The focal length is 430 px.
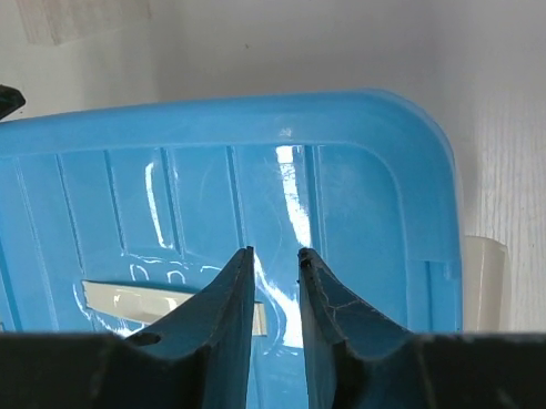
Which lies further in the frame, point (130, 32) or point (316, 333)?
point (130, 32)

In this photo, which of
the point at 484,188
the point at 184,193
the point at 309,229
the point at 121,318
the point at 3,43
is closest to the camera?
the point at 309,229

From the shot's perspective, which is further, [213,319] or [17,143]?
[17,143]

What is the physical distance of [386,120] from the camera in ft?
0.584

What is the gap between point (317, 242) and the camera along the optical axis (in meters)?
0.207

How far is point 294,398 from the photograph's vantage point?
23.9cm

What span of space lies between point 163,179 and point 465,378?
0.223m

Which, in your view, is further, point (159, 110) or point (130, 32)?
point (130, 32)

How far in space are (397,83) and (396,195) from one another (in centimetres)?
20.2

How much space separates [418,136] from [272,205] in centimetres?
7.6

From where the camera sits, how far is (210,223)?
233 mm

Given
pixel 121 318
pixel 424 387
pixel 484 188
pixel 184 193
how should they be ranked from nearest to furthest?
pixel 424 387, pixel 184 193, pixel 121 318, pixel 484 188

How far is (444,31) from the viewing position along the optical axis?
33.1 cm

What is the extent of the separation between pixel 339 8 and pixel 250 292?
0.311 meters

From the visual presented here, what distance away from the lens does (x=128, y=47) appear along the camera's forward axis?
443mm

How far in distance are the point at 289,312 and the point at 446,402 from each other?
20.4 cm

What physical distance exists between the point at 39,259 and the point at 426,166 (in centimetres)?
26.9

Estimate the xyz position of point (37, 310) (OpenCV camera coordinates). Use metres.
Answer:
(-0.176, 0.080, 0.325)

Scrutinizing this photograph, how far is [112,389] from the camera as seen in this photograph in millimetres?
32

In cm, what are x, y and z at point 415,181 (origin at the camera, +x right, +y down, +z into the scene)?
(5.9, -1.0, 17.8)

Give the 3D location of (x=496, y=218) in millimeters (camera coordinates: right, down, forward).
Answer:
(185, 12, 352)

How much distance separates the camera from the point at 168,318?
0.286 feet

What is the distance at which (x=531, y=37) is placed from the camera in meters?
0.310
